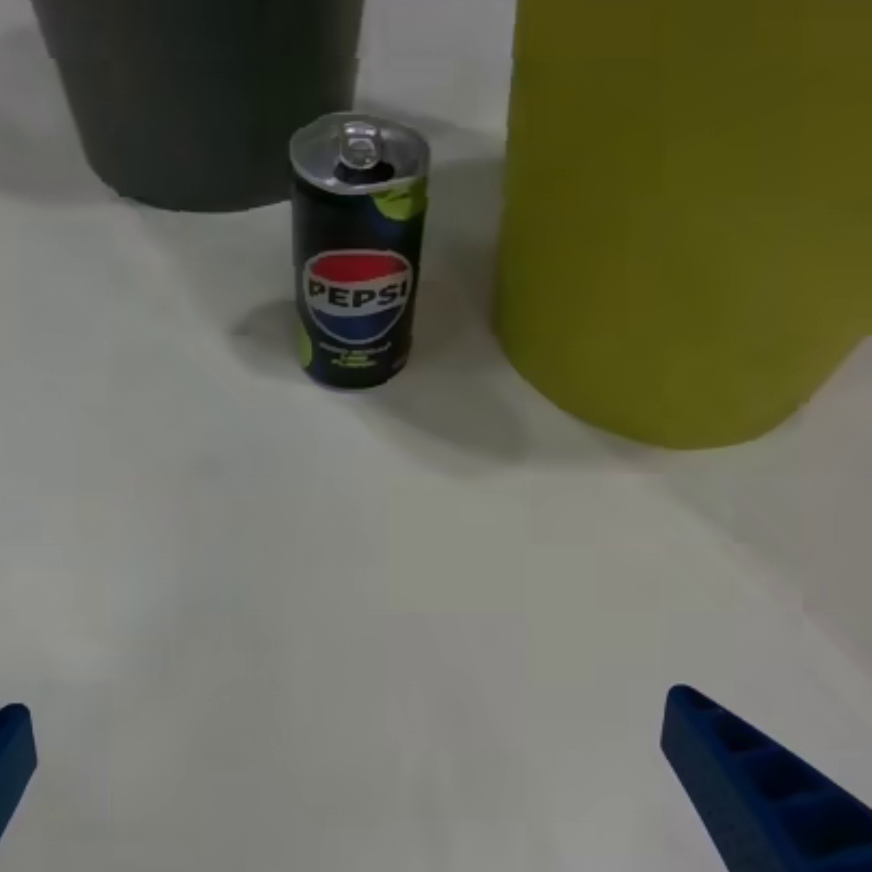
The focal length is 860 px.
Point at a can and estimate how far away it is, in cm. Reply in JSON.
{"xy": [362, 202], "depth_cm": 30.1}
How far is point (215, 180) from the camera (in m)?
0.445
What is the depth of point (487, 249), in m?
0.443
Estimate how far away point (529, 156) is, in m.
0.314
